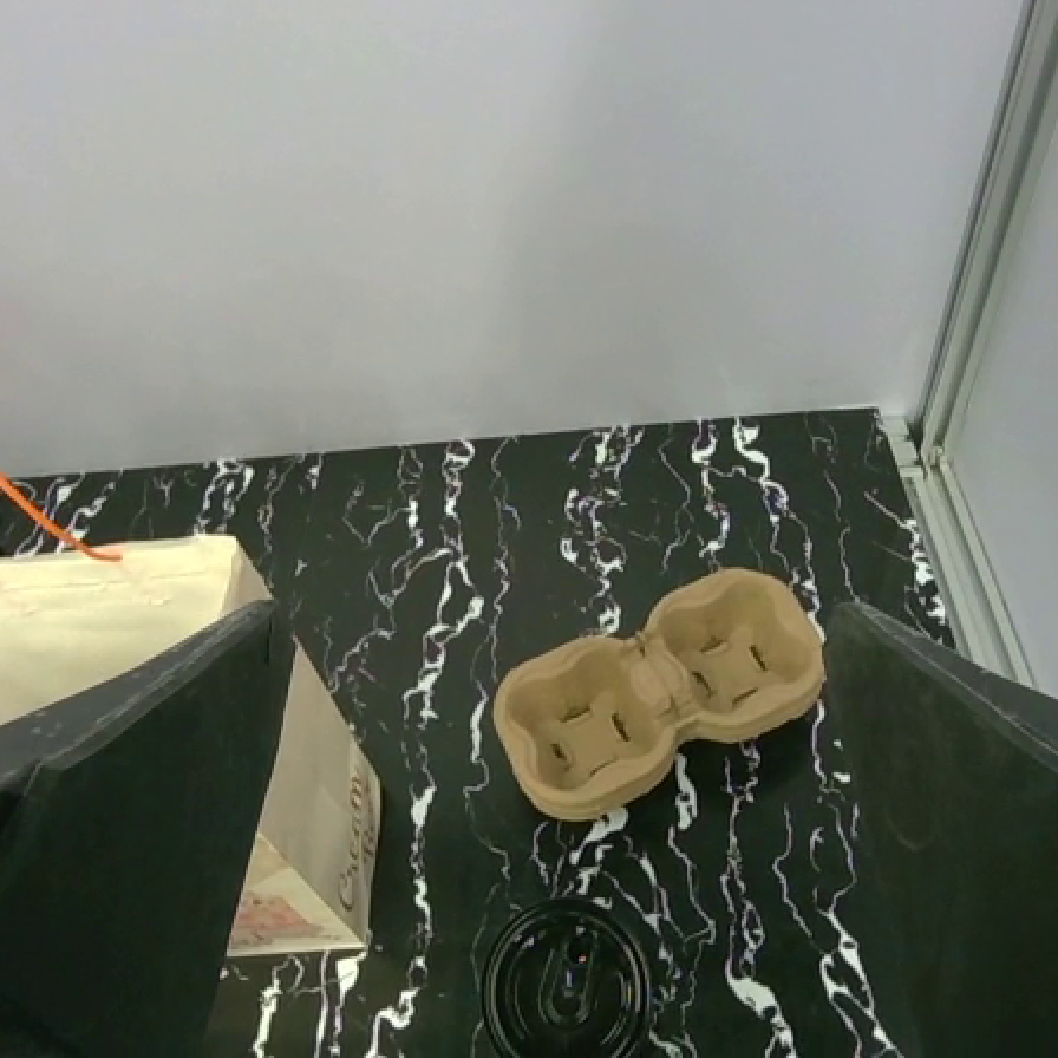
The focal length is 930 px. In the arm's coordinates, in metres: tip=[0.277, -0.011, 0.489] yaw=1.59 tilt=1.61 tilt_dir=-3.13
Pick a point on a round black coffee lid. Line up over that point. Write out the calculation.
Round black coffee lid: pixel (565, 974)
Going straight down, the gripper lands: below the image
Offset right in the image ≈ -0.041 m
Offset up in the image ≈ 0.060 m
Image right, in the arm's axes = (cos(yaw), sin(yaw)) = (cos(1.59), sin(1.59)) = (-0.019, 1.000)
Image up, in the arm's axes = (-sin(yaw), cos(yaw)) = (-1.000, -0.019)
Move = offset right × image right + offset up × image up = -0.041 × (-0.019, 1.000) + 0.060 × (-1.000, -0.019) = (-0.059, -0.042) m
New position = tip + move = (0.277, -0.011) + (-0.059, -0.042) = (0.218, -0.053) m
Distance to move = √((-0.059)² + (-0.042)²) = 0.072 m
Lined up already (within 0.02 m)? 0.072 ≥ 0.02, so no
